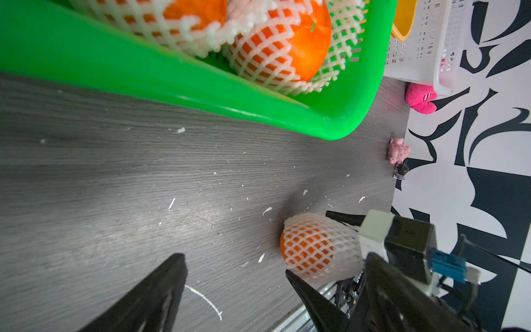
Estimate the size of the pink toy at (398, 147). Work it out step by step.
Physical span ≈ 6.5 cm
Edge pixels: (398, 163), (399, 138)
Span in pixels = √((399 − 398)² + (163 − 138)²) = 25 px
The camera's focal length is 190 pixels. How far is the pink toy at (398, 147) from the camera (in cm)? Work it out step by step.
Distance = focal length × physical span ÷ span in pixels = 190 × 6.5 ÷ 25 = 49.4 cm
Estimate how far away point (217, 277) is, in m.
0.196
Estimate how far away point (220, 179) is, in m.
0.179
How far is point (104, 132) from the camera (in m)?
0.118
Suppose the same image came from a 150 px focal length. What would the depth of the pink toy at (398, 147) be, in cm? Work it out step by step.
Distance = focal length × physical span ÷ span in pixels = 150 × 6.5 ÷ 25 = 39.0 cm
